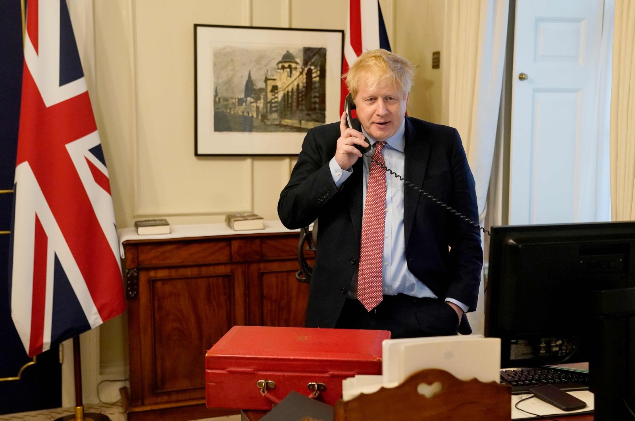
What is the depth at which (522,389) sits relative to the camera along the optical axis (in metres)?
1.68

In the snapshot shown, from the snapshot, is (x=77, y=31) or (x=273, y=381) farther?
(x=77, y=31)

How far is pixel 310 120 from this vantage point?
4.02m

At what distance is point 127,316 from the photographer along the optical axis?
356 cm

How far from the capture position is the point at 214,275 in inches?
138

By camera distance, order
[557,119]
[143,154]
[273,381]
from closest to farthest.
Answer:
1. [273,381]
2. [557,119]
3. [143,154]

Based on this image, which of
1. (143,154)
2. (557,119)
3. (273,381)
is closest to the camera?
(273,381)

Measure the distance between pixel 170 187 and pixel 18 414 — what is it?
5.29 ft

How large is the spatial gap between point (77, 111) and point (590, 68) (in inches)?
103

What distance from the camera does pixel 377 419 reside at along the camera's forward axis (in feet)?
3.67

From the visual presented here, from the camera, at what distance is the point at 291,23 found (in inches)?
156

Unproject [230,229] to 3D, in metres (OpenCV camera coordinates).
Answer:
(-0.52, 0.12, 3.64)

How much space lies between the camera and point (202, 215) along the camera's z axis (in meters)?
3.91

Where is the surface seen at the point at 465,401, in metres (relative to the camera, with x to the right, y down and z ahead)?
(0.28, 0.37, 1.17)

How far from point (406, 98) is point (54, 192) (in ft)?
6.55

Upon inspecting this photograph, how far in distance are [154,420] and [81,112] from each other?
1.76 metres

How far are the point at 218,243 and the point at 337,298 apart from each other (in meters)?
1.59

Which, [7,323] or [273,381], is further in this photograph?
[7,323]

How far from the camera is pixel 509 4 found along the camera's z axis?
3150 mm

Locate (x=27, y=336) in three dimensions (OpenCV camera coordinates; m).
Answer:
(-1.46, 0.63, 3.07)

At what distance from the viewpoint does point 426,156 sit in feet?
6.93

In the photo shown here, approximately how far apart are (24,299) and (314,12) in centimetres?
246
